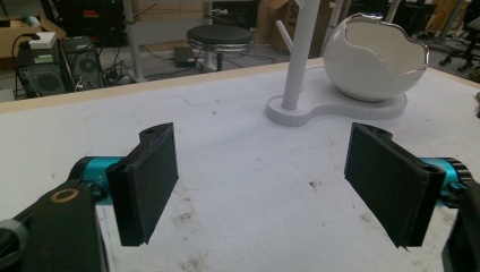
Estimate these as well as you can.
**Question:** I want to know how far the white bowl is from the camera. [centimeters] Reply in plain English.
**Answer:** About 29.6 cm.

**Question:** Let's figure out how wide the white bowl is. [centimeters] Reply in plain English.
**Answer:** Best guess: 12.4 cm.

